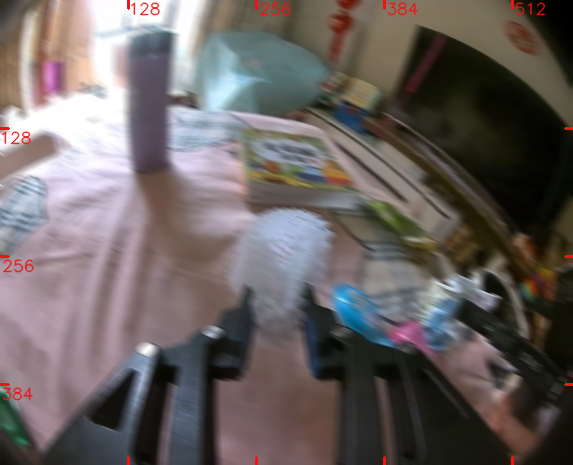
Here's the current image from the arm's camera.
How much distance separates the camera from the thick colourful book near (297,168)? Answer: 28.8 cm.
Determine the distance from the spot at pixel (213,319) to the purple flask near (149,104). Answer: 25.3 cm.
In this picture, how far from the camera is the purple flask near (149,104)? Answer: 20.2 cm.
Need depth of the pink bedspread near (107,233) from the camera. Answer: 18.0 cm.
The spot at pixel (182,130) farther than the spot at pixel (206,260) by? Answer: 16.2 cm.
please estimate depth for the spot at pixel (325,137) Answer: 47.2 cm.
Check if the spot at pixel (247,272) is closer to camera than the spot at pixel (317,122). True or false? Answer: True.
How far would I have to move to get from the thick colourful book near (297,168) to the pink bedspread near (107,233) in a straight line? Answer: 24.6 cm.
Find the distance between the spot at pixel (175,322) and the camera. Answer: 15.0 cm.
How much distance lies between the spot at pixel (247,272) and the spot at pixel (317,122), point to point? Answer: 151.6 cm.
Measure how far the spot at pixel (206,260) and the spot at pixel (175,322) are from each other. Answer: 6.4 cm.
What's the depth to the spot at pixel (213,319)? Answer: 16.1 cm.
